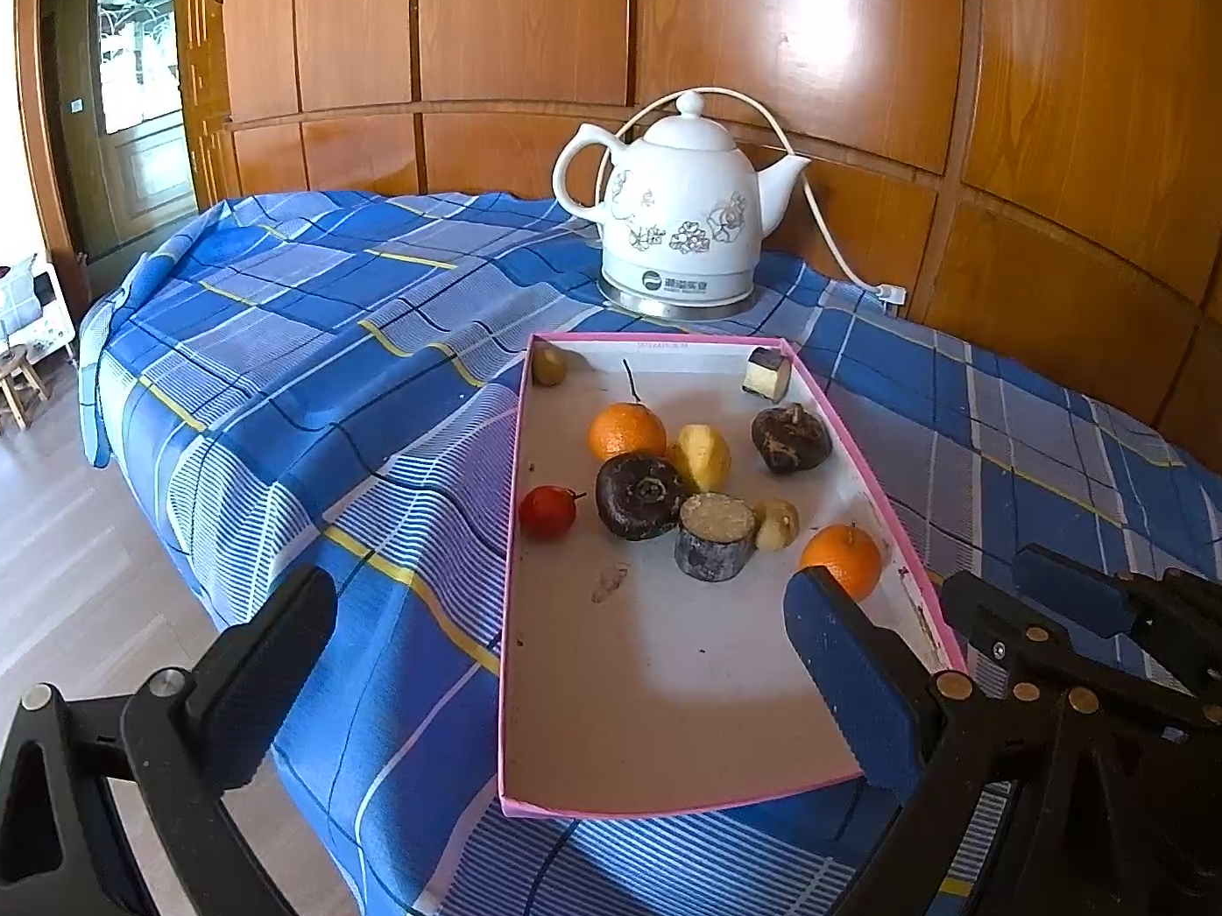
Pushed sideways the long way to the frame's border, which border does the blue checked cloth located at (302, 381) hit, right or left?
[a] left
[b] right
b

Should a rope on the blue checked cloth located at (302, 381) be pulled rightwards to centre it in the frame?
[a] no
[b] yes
b

